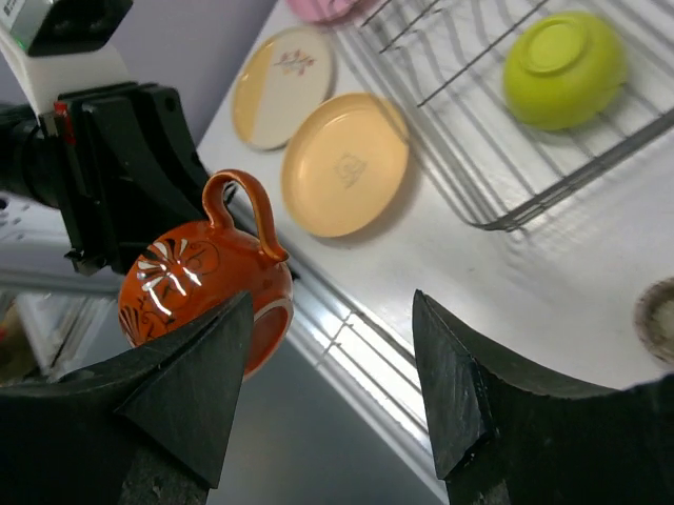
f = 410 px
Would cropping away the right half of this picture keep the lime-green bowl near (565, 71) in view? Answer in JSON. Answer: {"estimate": "no"}
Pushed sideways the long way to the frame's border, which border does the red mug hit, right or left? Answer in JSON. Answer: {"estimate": "right"}
